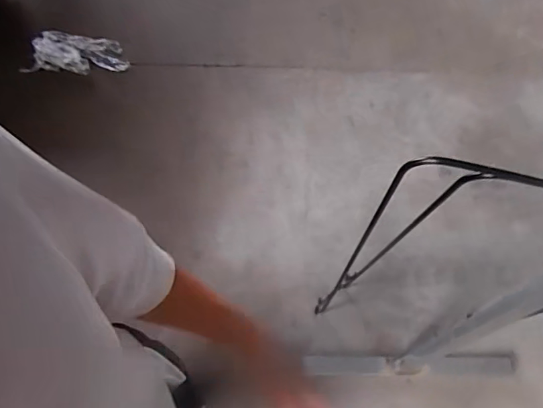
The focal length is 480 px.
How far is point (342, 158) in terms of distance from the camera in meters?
1.705

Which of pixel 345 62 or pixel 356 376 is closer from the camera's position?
pixel 356 376

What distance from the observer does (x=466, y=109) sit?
6.035 ft

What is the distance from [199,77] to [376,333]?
1112 millimetres

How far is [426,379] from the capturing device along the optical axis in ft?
4.530

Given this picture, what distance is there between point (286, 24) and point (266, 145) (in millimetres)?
592

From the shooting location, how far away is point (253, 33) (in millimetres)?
1937

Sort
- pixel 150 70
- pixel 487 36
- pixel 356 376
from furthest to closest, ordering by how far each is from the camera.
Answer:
pixel 487 36 → pixel 150 70 → pixel 356 376

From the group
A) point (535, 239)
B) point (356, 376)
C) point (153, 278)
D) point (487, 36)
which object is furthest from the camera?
point (487, 36)

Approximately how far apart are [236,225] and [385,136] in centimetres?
62.4

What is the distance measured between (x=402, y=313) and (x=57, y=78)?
1426 mm

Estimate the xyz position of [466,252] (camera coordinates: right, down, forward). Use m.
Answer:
(0.643, 0.160, 1.596)

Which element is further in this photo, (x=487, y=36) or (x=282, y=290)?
(x=487, y=36)

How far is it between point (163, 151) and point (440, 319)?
3.525 ft

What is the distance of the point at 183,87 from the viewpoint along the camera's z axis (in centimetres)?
180.0

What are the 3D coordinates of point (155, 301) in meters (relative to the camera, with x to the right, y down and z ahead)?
(-0.110, 0.092, 0.457)

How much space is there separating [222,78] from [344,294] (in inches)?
36.83

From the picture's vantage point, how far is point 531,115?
5.860 ft

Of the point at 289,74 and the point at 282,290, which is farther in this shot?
the point at 289,74

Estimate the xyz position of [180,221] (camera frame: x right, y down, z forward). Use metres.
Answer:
(-0.296, 0.058, 1.578)

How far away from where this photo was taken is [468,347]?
145.1 cm

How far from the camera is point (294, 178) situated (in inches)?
66.19

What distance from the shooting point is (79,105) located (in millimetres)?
1735
